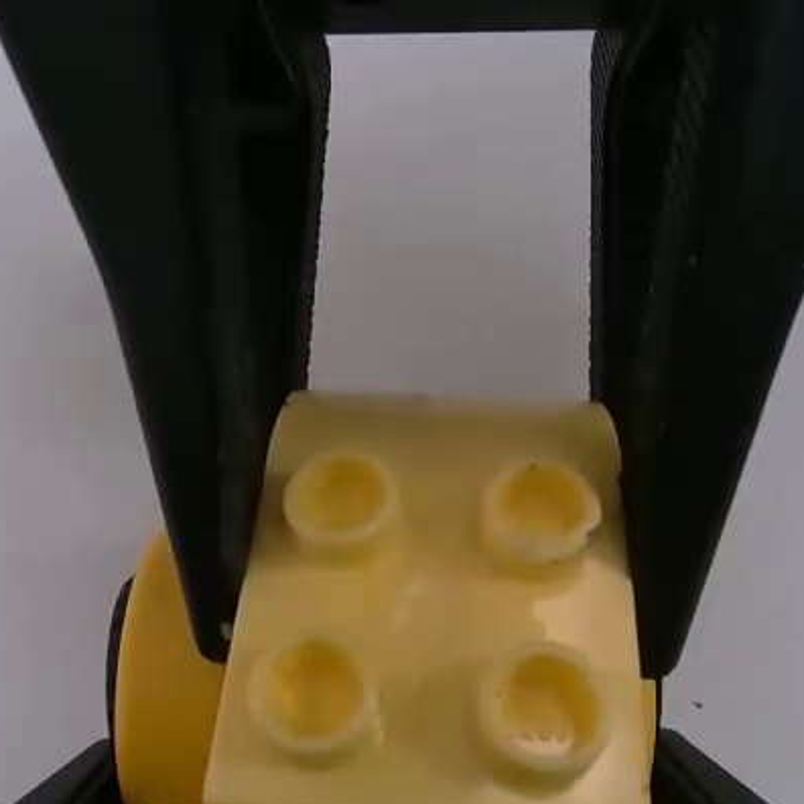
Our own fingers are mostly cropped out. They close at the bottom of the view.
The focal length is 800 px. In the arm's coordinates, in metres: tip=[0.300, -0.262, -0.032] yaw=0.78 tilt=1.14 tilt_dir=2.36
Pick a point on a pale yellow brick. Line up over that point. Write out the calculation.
Pale yellow brick: at (425, 612)
Spot straight below the gripper: (384, 782)
Error right in the picture ≈ 0.004 m
Error up in the picture ≈ 0.000 m
Picture right, in the arm's axes = (cos(yaw), sin(yaw)) = (cos(0.78), sin(0.78)) = (0.711, 0.703)
Picture up, in the arm's axes = (-sin(yaw), cos(yaw)) = (-0.703, 0.711)
Move = error right · picture right + error up · picture up = 0.004 · (0.711, 0.703) + 0.000 · (-0.703, 0.711) = (0.003, 0.003) m
New position = tip + move = (0.300, -0.262) + (0.003, 0.003) = (0.303, -0.259) m
Distance to move = √(0.003² + 0.003²) = 0.004 m
Lined up before the move (within 0.02 m)? 0.004 < 0.02, so yes
